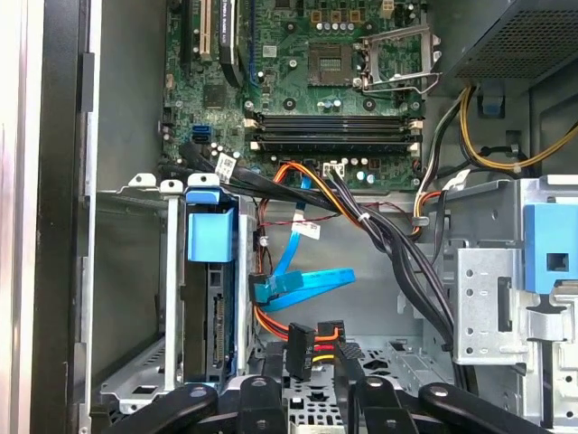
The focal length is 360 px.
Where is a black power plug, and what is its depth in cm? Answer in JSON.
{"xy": [302, 348], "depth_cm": 16.6}
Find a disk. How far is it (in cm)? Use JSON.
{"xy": [209, 304], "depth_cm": 19.8}
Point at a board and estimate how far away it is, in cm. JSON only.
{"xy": [334, 81], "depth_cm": 33.6}
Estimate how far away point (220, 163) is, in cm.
26.5
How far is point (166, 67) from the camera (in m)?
0.342
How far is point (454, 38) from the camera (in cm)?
28.3
